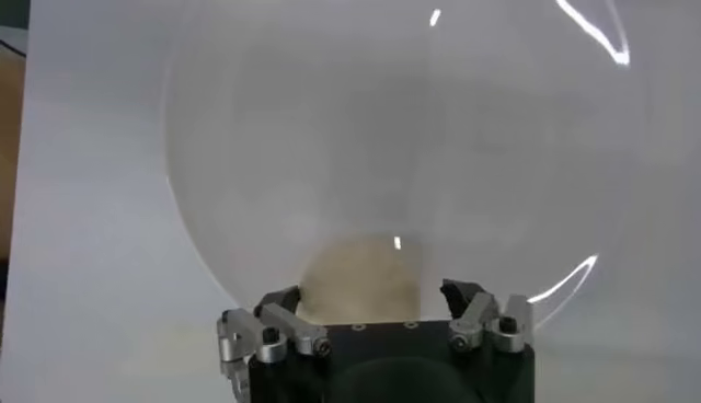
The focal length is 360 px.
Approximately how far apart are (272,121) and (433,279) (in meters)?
0.157

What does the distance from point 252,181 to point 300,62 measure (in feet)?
0.282

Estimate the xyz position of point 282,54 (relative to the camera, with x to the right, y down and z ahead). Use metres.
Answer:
(-0.048, -0.103, 0.240)

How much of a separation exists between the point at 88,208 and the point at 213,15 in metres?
0.153

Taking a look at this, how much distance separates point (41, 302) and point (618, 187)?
16.34 inches

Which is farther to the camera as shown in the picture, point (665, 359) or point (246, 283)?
point (665, 359)

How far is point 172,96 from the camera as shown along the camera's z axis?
0.238 meters

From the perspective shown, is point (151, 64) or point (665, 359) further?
point (665, 359)

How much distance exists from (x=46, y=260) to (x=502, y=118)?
12.91 inches

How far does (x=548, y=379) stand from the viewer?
10.82 inches

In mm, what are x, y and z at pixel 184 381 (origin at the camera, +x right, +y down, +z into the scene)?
(-119, 122, 252)

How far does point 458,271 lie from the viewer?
258 mm

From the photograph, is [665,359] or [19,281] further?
[665,359]

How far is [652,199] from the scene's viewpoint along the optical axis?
270mm

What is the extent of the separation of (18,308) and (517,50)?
385 millimetres

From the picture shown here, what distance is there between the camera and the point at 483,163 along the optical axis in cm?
25.5

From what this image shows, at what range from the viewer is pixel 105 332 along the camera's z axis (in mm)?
246

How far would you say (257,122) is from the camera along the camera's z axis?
0.242 m

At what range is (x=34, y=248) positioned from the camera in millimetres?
240

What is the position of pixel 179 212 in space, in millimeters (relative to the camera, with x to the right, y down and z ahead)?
(-118, 3, 243)

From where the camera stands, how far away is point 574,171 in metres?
0.259
